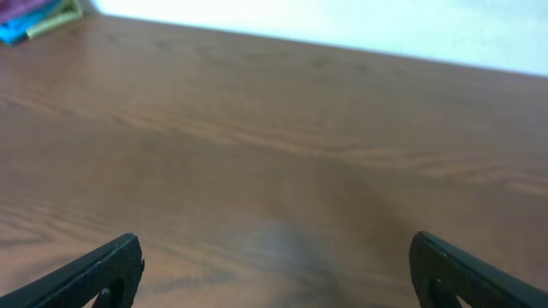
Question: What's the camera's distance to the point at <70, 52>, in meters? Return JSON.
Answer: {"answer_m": 0.53}

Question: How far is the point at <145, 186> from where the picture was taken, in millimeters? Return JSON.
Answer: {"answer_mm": 337}

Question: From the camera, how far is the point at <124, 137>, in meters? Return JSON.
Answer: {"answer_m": 0.39}

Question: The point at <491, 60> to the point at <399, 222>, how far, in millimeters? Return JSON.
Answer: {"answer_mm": 498}

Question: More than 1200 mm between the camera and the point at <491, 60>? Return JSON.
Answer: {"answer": false}

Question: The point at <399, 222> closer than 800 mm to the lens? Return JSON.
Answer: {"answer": true}

